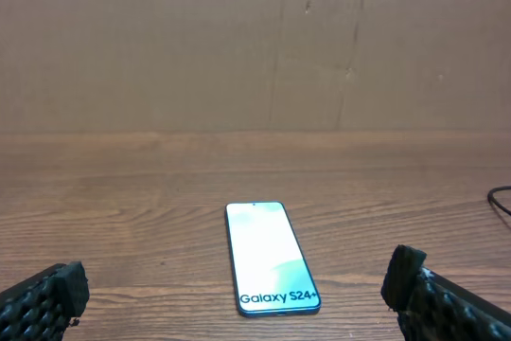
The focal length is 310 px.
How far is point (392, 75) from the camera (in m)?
0.601
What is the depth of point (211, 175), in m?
0.473
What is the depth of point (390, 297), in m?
0.094
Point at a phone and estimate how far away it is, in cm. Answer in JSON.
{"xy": [275, 289], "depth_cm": 28.8}
